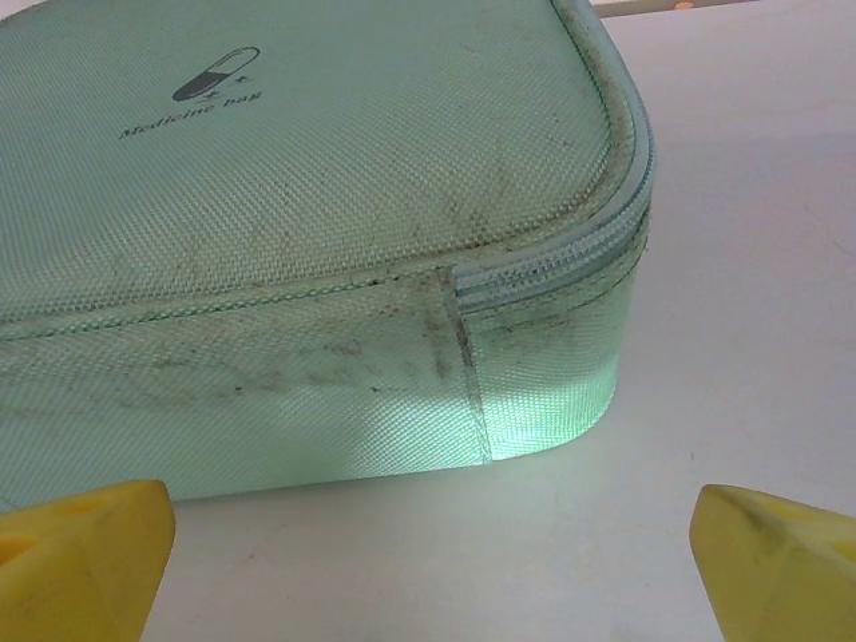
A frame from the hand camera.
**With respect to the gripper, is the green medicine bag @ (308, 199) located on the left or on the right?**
left

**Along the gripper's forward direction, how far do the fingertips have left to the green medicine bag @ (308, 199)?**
5.1 centimeters

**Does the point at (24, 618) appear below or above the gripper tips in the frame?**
below

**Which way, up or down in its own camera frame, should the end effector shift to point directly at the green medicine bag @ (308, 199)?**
up

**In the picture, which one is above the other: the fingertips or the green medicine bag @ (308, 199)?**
the green medicine bag @ (308, 199)

